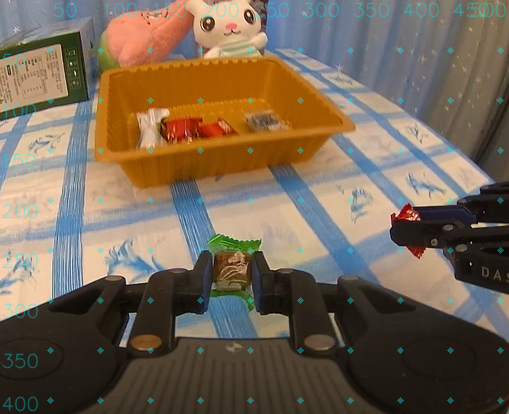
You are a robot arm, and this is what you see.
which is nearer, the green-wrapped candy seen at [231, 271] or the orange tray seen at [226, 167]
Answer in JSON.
{"result": "green-wrapped candy"}
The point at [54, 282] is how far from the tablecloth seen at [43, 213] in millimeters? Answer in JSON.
{"result_mm": 89}
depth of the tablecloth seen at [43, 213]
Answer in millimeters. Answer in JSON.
{"result_mm": 248}
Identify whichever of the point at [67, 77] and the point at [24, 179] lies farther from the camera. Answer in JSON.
{"result": "point at [67, 77]"}
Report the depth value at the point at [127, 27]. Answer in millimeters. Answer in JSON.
{"result_mm": 444}
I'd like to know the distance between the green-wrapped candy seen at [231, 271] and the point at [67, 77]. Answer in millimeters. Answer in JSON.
{"result_mm": 451}
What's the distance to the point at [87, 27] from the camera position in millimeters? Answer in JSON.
{"result_mm": 436}
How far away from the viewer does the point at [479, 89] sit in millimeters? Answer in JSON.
{"result_mm": 911}
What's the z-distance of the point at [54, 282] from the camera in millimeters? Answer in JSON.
{"result_mm": 200}
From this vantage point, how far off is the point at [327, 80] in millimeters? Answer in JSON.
{"result_mm": 583}
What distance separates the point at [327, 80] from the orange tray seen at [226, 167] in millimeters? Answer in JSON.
{"result_mm": 402}
